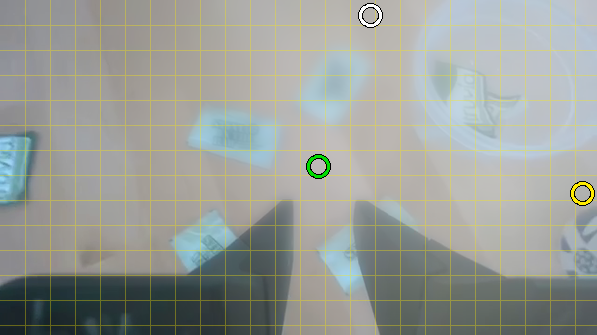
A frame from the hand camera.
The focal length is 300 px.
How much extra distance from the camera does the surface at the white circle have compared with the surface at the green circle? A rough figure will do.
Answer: 0.03 metres
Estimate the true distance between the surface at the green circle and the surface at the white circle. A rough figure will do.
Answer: 0.13 metres
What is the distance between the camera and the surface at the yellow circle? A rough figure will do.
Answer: 0.20 metres
